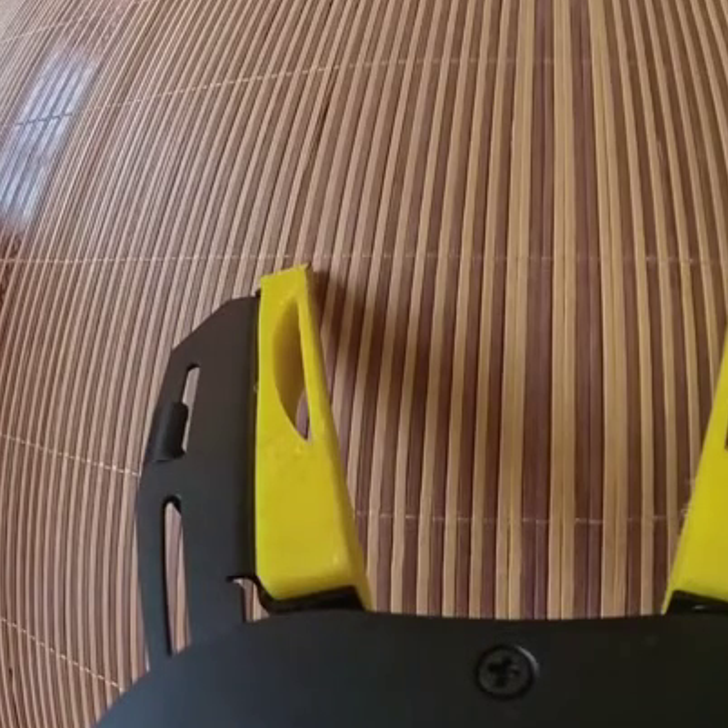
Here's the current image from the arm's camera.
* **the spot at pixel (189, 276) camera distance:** 251 mm
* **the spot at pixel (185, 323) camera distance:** 245 mm
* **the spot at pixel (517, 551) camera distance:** 170 mm
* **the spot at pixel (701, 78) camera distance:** 180 mm
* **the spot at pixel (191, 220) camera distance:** 259 mm
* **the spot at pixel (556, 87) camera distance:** 202 mm
